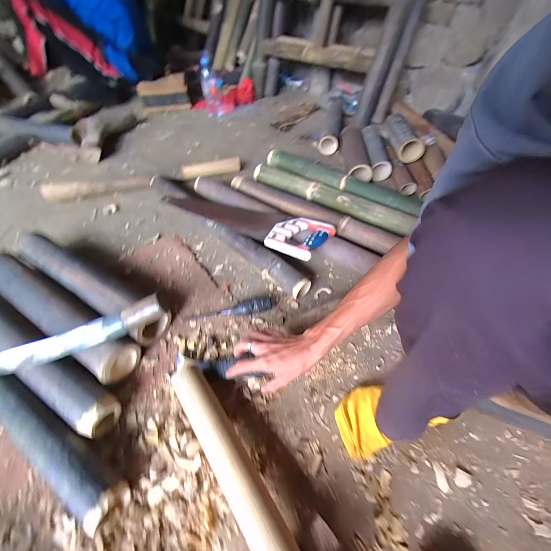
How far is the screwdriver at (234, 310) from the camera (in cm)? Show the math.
Opposite edges: (185, 318), (277, 300)
Real size across the view ≈ 21.0 cm
Apparent size = √((277 − 185)² + (318 − 300)²) = 94 px
Focal length ≈ 260 px
Distance = focal length × real size / apparent size = 260 × 21.0 / 94 = 58.1 cm
